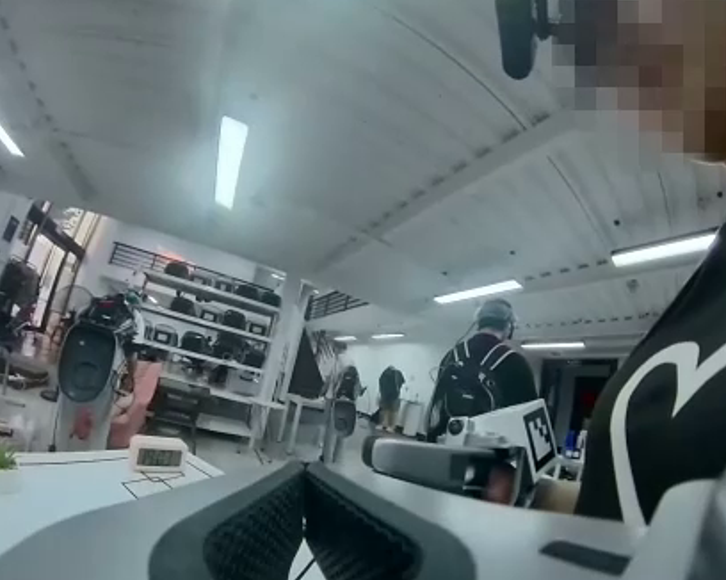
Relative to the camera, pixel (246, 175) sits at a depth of 2.55 m.
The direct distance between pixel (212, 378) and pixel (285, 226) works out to 2.25 m.
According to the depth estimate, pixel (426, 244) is 3.27 m from the camera.
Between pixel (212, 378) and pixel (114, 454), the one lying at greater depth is pixel (212, 378).
